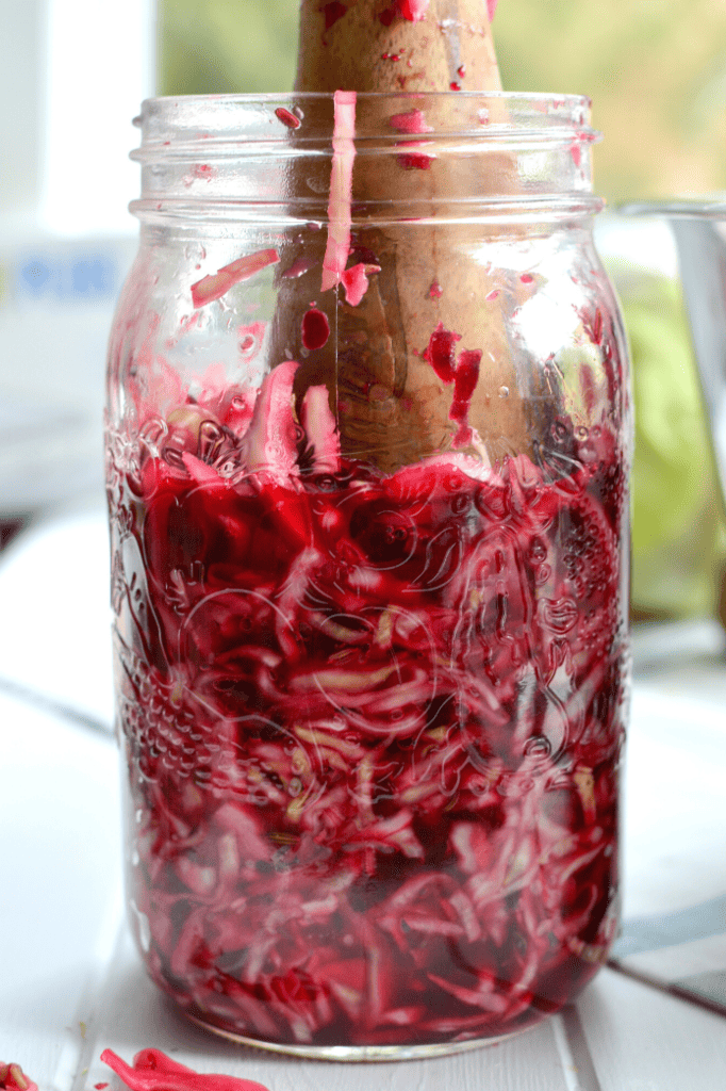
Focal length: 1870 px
For my lab report, what is the width of the glass mason jar? (Unit: inches) Digits only. Answer: 3.6
Can you estimate how long the glass mason jar is? (Unit: inches) Digits only. Answer: 6.8
From the image, estimate how long the mason jar rim really is. (Unit: inches) Digits only. Answer: 3.2
i need the depth for the glass mason jar
(Unit: inches) Digits only. Answer: 13.0
